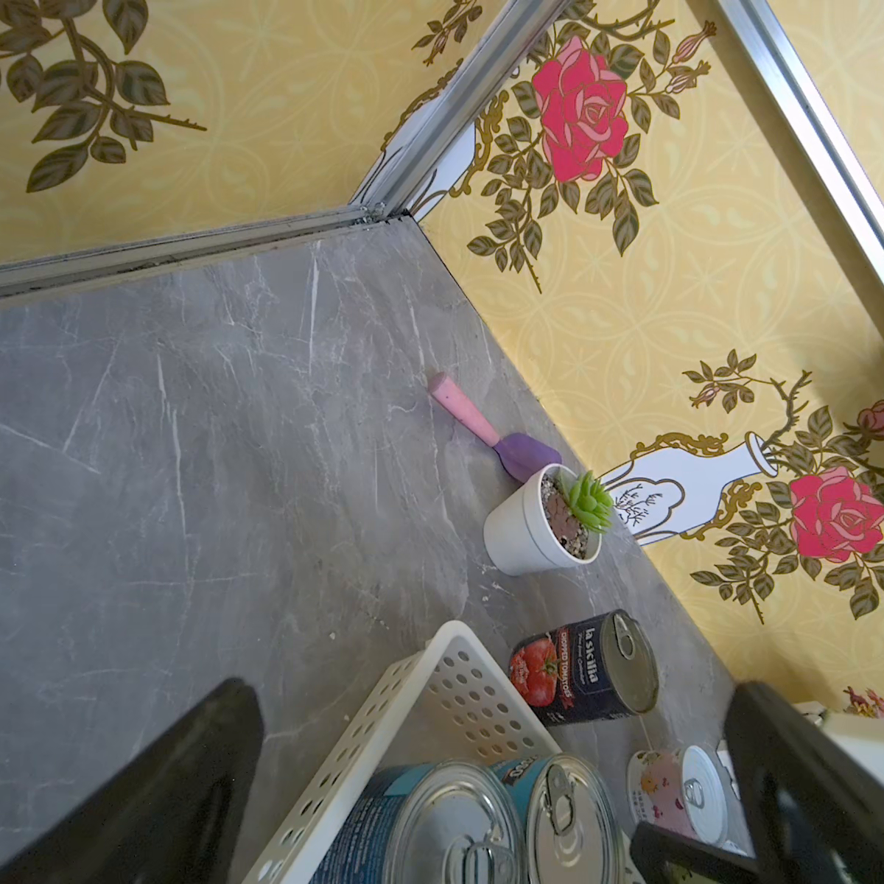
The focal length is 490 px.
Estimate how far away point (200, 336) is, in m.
0.376
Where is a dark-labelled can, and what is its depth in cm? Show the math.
Pixel: (435, 823)
Edges: (345, 822), (518, 822)
Apparent size = 518 - 345 = 173 px
Actual size ~ 8.9 cm
Distance from the camera = focal length * actual size / apparent size = 490 * 8.9 / 173 = 25.2 cm
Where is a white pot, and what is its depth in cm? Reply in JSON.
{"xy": [523, 547], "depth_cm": 45.7}
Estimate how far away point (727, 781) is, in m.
0.610
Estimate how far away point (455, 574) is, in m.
0.454
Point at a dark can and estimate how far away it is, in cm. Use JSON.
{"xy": [582, 670], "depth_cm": 39.1}
